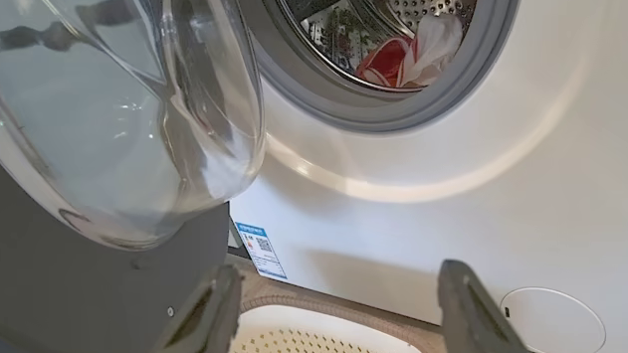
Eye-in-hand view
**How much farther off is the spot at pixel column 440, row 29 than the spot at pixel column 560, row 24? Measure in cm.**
26.7

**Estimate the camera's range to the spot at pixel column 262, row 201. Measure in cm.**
71.7

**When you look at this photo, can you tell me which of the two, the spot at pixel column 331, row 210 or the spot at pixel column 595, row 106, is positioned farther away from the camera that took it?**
spot at pixel column 331, row 210

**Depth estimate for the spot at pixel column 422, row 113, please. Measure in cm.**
48.7

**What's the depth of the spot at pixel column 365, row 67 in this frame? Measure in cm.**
68.1

